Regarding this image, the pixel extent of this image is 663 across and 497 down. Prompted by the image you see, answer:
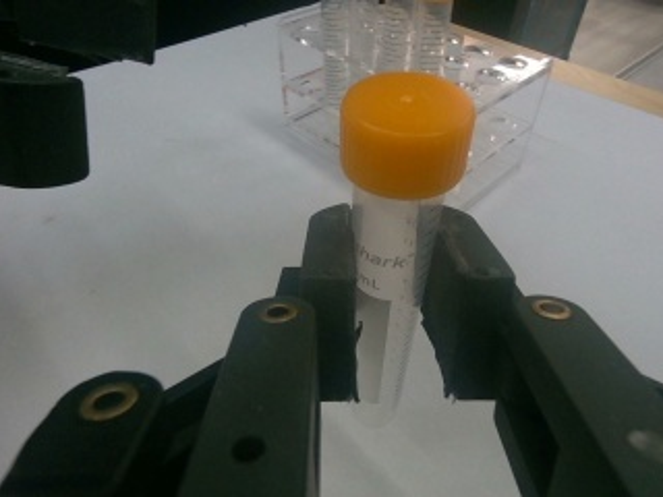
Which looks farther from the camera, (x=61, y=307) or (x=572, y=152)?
(x=572, y=152)

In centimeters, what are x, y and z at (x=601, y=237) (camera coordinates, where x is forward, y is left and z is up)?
(25.1, -15.6, 0.7)

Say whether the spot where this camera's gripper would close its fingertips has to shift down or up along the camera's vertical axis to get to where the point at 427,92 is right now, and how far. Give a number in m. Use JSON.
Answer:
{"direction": "up", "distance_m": 0.028}

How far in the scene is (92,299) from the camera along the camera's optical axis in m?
0.224

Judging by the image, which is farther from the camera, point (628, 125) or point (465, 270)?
point (628, 125)

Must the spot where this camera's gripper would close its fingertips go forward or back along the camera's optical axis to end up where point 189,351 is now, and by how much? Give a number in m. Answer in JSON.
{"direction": "forward", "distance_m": 0.091}

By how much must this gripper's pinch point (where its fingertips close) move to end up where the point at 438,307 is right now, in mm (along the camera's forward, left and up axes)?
(-27, -5, -5)

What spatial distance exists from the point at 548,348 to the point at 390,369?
0.044 m

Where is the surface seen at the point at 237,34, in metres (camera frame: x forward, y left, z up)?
(0.470, 0.097, 0.222)

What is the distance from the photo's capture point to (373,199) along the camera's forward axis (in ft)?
0.207

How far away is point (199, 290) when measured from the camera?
0.744 feet

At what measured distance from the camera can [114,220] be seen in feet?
0.868

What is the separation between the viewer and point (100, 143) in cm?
32.1

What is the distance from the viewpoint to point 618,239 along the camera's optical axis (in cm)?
24.9

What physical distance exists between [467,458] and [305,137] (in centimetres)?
23.7

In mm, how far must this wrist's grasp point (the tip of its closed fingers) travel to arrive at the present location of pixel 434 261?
26

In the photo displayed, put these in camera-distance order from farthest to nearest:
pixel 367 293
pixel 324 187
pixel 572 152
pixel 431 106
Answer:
pixel 572 152
pixel 324 187
pixel 367 293
pixel 431 106

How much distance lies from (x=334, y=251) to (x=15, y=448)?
16.9 centimetres

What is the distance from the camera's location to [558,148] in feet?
1.032

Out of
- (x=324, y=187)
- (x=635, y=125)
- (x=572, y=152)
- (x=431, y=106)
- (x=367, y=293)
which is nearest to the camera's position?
(x=431, y=106)

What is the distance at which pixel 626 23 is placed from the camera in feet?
7.914

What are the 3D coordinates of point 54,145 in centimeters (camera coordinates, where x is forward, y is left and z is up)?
(9.3, 5.5, 2.1)

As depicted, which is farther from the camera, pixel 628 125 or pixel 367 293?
pixel 628 125

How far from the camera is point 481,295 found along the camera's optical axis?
73 mm

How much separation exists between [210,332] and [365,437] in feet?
0.279

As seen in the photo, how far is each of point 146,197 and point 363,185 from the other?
0.249m

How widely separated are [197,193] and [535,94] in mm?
278
